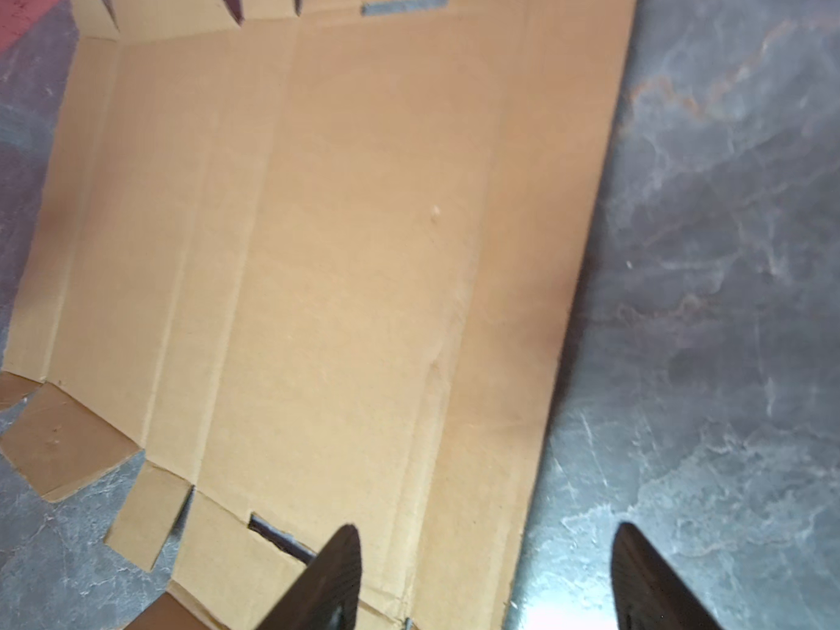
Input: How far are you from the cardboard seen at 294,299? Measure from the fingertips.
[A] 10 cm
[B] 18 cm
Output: [B] 18 cm
